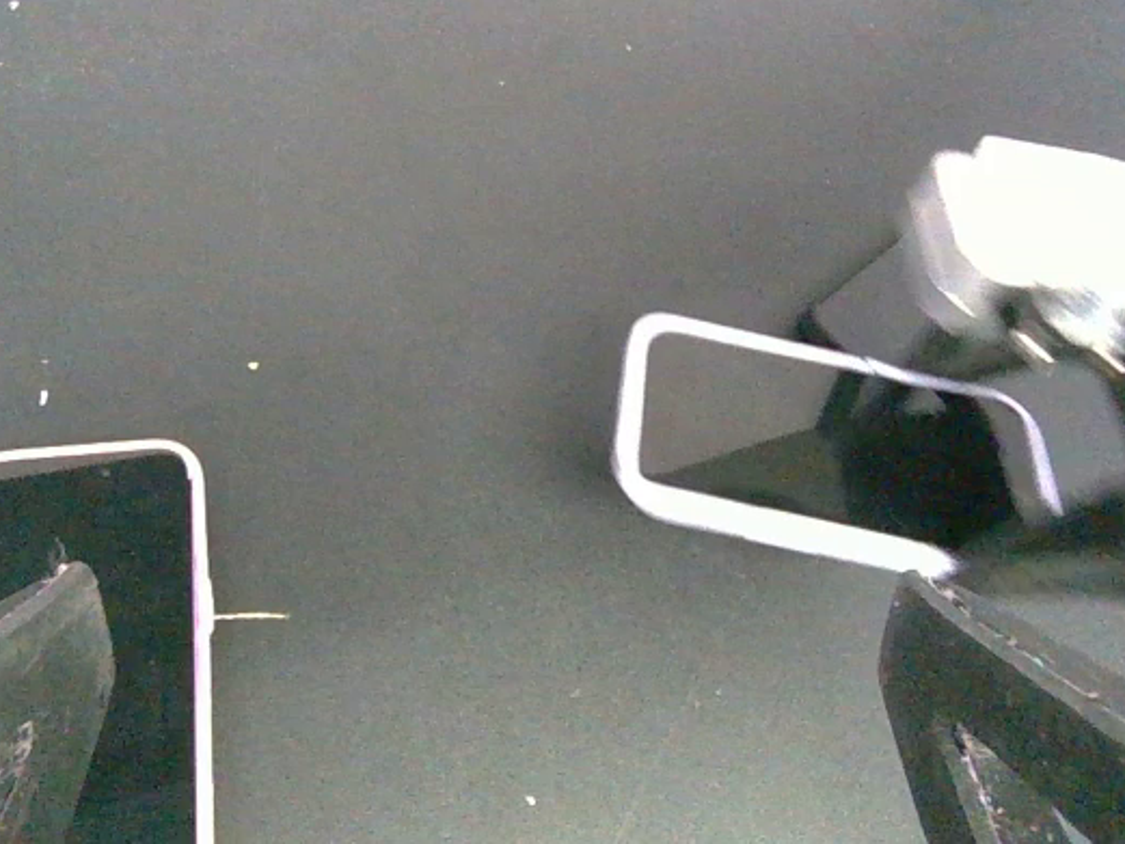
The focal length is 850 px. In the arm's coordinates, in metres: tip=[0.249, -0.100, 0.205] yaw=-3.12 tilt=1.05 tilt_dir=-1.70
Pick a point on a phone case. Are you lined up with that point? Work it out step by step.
Phone case: at (661, 488)
Spot straight below the gripper: (336, 787)
Error right in the picture ≈ 0.112 m
Error up in the picture ≈ 0.104 m
Picture right, in the arm's axes = (cos(yaw), sin(yaw)) = (cos(-3.12), sin(-3.12)) = (-1.000, -0.022)
Picture up, in the arm's axes = (-sin(yaw), cos(yaw)) = (0.022, -1.000)
Move = error right * picture right + error up * picture up = 0.112 * (-1.000, -0.022) + 0.104 * (0.022, -1.000) = (-0.110, -0.106) m
New position = tip + move = (0.249, -0.100) + (-0.110, -0.106) = (0.139, -0.206) m
Distance to move = sqrt((-0.110)^2 + (-0.106)^2) = 0.153 m
Lined up (within 0.02 m)? 0.153 >= 0.02, so no
